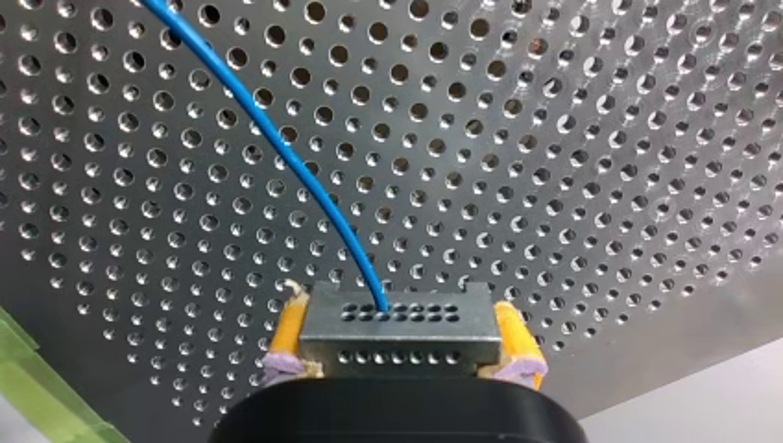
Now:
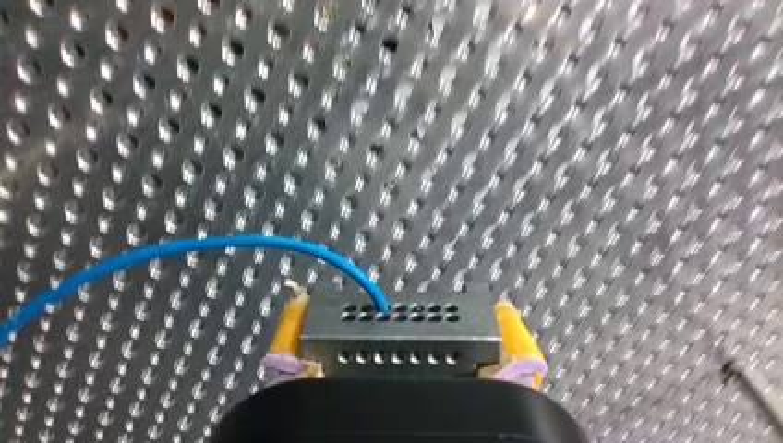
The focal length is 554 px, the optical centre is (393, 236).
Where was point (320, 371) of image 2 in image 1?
moved
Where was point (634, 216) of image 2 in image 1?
out of view
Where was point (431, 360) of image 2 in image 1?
moved
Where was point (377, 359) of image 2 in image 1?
moved
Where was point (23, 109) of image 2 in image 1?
out of view
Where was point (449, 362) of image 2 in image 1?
moved
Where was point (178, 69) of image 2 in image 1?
out of view
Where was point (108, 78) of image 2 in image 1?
out of view
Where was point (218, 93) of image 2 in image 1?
out of view
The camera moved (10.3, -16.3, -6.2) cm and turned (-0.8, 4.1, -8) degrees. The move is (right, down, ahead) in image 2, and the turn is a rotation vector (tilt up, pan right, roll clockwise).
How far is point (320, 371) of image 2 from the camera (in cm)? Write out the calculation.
Same point in image 1: it moved, so can't triangulate
Depth by eye: about 11.6 cm
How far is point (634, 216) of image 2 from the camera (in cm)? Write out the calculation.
Same point in image 1: out of view, so can't triangulate
Depth by eye: about 27.6 cm
